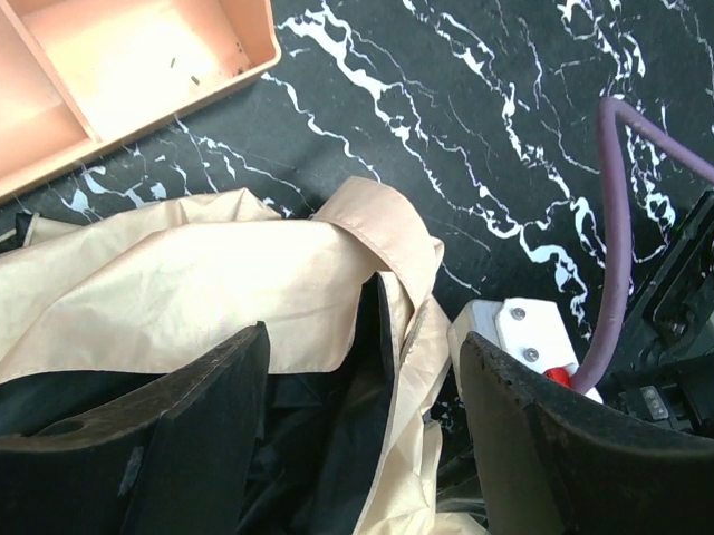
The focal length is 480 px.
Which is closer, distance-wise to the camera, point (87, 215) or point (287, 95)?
point (87, 215)

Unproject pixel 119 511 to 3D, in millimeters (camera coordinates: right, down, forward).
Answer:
(-30, 31, 61)

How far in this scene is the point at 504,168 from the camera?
1.035 feet

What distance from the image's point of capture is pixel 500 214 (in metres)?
0.32

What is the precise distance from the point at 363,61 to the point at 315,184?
0.07m

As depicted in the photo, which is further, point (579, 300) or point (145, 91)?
point (579, 300)

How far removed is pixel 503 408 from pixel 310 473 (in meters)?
0.15

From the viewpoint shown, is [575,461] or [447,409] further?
[447,409]

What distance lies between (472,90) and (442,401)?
20.1 centimetres

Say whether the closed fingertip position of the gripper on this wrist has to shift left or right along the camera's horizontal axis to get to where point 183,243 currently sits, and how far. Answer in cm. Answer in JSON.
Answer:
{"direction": "left", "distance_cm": 6.0}

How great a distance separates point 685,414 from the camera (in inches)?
8.69

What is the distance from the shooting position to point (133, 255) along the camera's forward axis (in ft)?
0.53

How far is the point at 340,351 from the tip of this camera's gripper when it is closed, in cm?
4.1

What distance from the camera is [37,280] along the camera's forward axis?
0.18 meters

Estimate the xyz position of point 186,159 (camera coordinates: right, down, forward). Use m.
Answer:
(-0.082, -0.052, 0.235)

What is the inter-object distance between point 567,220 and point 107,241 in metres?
0.29

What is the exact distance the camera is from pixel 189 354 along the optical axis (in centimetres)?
16.3

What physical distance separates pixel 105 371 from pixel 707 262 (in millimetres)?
462

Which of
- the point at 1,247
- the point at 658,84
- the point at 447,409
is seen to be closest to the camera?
the point at 1,247

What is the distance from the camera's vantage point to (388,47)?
26.9cm

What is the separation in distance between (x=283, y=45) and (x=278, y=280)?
136 mm

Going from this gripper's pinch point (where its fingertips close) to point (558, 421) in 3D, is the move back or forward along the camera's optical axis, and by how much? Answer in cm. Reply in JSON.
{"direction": "back", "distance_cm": 7.7}

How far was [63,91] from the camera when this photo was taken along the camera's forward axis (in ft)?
0.54

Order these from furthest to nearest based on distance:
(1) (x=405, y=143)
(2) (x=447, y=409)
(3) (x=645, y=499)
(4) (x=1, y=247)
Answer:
(2) (x=447, y=409) > (1) (x=405, y=143) > (4) (x=1, y=247) > (3) (x=645, y=499)

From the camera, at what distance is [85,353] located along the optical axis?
0.486 ft

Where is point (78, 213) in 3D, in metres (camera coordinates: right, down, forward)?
(-0.126, -0.024, 0.220)

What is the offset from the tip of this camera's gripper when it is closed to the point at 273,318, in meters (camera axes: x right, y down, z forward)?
(-0.031, -0.001, 0.029)
